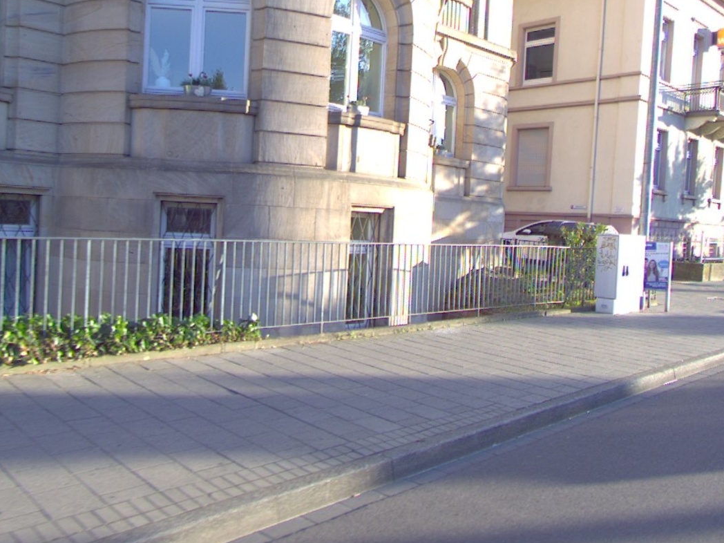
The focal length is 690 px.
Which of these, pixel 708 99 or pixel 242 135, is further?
pixel 708 99

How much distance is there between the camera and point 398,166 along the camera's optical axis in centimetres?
1064

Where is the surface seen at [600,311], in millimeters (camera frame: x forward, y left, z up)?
(12255, -3859, -618)

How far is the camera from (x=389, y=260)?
34.6 ft

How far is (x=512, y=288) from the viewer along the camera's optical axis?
15.1 metres

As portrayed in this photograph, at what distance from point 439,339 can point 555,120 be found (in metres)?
18.5

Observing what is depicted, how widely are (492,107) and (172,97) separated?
399 inches

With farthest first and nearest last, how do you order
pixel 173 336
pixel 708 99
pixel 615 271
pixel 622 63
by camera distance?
pixel 708 99, pixel 622 63, pixel 615 271, pixel 173 336

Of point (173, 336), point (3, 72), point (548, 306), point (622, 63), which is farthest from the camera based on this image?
point (622, 63)

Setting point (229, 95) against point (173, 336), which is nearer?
point (173, 336)

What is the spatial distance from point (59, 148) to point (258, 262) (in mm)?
3159

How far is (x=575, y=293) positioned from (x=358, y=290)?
5.68 metres

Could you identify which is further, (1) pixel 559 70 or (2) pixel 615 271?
(1) pixel 559 70

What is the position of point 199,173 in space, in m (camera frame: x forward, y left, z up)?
(8.70, 2.11, 1.22)

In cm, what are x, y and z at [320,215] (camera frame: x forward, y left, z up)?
(943, 59, 73)

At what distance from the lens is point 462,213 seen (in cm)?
1619

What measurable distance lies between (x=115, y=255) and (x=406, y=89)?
512 cm

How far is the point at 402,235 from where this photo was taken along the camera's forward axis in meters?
10.7

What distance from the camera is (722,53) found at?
28.2 meters

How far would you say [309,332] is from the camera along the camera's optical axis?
7680 mm

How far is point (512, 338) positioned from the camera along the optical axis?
352 inches

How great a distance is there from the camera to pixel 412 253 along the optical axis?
11.0m

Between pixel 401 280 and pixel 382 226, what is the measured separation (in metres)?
0.86
